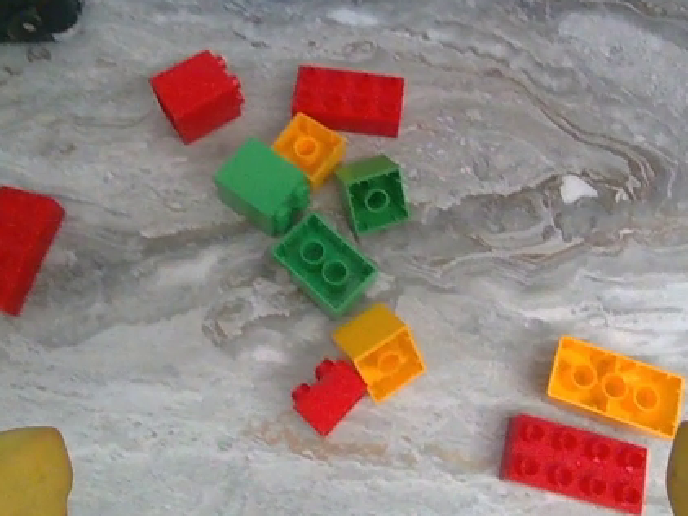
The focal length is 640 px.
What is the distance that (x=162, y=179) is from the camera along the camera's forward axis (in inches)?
14.58

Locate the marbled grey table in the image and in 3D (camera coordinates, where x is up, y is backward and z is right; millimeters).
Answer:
(561, 155), at (62, -381, 131)

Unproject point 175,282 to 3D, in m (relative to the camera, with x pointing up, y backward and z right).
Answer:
(-0.013, -0.351, -0.092)

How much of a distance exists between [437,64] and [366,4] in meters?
0.065

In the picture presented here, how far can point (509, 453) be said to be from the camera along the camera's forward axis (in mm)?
312

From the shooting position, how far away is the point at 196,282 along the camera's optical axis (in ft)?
1.151

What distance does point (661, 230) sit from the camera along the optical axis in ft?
1.200

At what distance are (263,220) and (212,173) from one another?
54 millimetres

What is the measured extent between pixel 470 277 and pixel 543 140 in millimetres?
101

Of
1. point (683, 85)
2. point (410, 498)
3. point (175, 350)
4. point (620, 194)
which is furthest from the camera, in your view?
point (683, 85)

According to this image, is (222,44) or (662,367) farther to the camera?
(222,44)

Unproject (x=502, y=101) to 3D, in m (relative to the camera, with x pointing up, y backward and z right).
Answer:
(0.098, -0.392, 0.099)

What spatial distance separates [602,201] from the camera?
1.218ft

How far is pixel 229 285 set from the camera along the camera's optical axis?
0.351m

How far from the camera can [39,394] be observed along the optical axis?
330 mm

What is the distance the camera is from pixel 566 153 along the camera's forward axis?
38.1 cm

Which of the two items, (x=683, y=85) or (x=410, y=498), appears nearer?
(x=410, y=498)

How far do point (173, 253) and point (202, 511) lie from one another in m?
0.134
